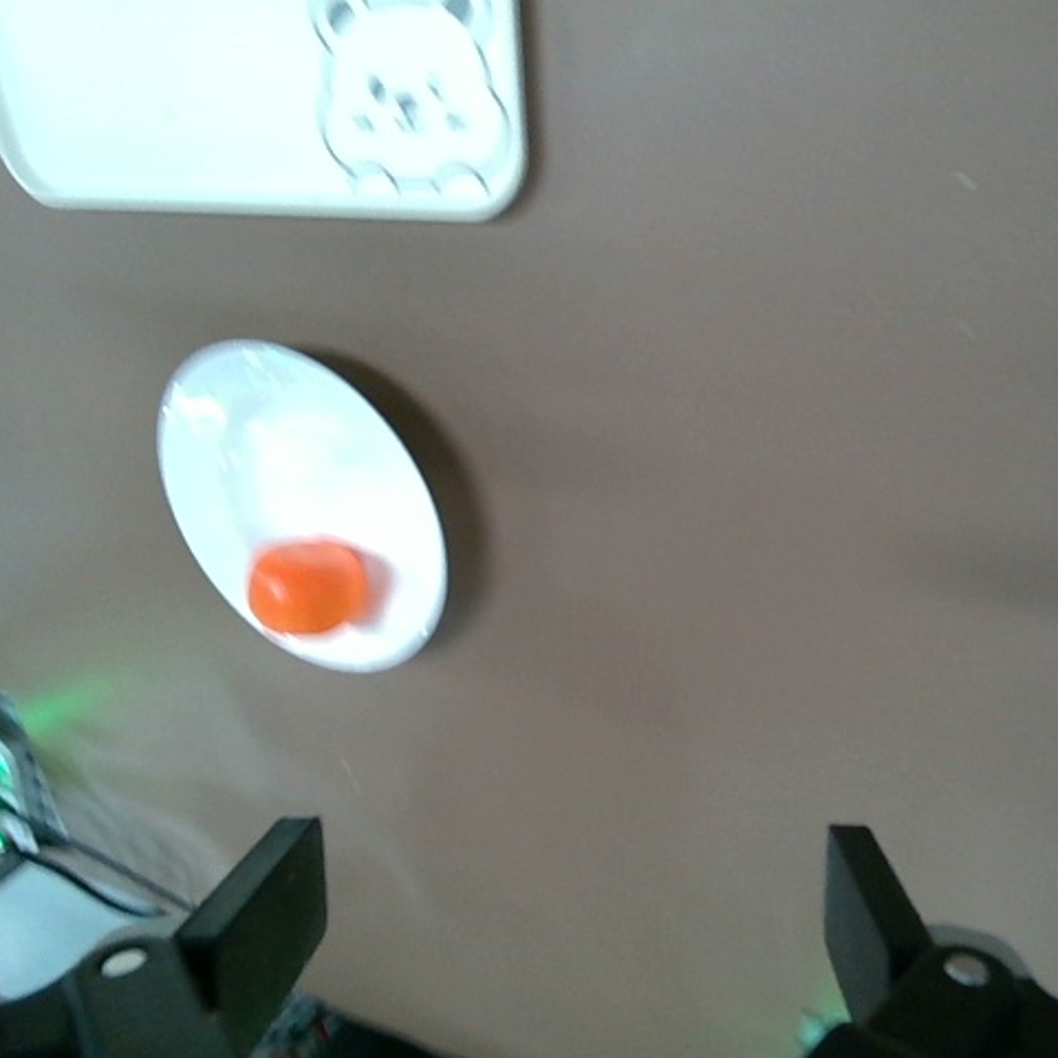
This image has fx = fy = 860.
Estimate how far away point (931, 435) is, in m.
0.407
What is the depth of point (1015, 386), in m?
0.384
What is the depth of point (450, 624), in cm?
58.6
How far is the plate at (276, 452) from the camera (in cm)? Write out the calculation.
Physical size ≈ 23.1 cm
Opposite edges: (198, 351), (405, 661)
Apparent size = √((405 − 198)² + (661 − 351)²) = 373 px
Distance = focal length × physical size / apparent size = 860 × 23.1 / 373 = 53.3 cm
